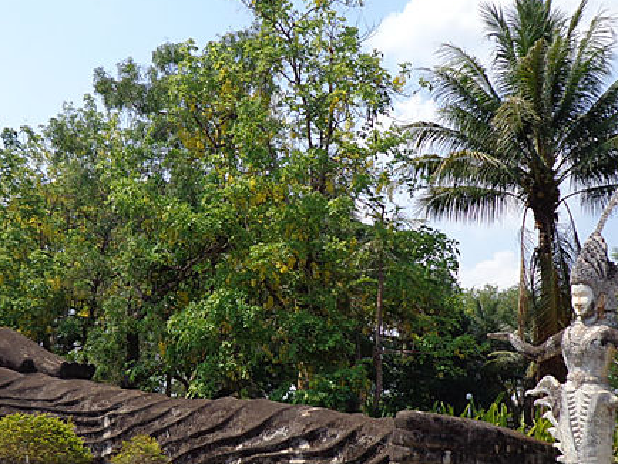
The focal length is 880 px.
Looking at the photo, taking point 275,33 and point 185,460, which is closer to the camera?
point 185,460

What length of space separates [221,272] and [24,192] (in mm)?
8213

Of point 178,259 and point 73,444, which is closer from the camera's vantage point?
point 73,444

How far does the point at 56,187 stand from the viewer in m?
22.4

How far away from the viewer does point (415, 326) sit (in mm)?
18295

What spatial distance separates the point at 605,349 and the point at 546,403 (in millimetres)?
686

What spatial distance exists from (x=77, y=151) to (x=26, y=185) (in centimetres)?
189

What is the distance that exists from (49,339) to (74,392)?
8.06 metres

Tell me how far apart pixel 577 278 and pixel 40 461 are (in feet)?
24.9

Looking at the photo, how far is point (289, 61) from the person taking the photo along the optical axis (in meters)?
18.2

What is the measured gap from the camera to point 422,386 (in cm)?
2182

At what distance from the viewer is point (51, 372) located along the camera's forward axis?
47.9 feet

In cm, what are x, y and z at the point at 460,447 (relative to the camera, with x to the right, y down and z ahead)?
(164, 236, 970)

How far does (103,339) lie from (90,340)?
0.69 m

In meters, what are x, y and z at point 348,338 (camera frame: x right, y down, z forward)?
(0.75, 2.09, 17.33)

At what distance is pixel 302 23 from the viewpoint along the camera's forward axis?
18332mm

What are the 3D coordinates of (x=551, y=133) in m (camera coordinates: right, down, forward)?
(4.47, -1.82, 16.84)

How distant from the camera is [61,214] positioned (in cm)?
2201

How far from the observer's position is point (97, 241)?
66.3 ft

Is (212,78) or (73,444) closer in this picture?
(73,444)

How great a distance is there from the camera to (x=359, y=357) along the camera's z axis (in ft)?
56.9
